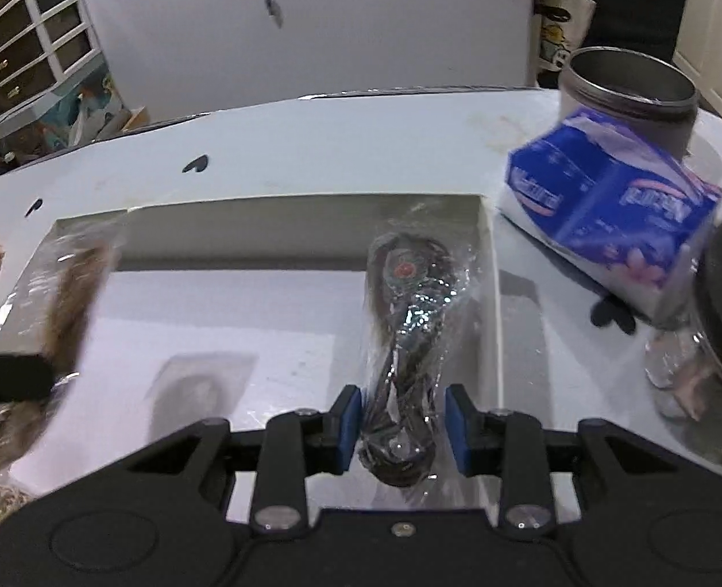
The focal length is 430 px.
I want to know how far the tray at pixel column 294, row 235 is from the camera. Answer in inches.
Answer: Roughly 9.6 inches.
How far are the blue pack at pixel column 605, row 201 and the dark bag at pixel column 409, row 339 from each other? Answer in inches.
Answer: Roughly 5.3 inches.
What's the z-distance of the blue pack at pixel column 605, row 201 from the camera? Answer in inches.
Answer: Roughly 7.7 inches.
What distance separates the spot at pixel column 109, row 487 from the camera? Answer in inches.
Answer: Roughly 2.5 inches.
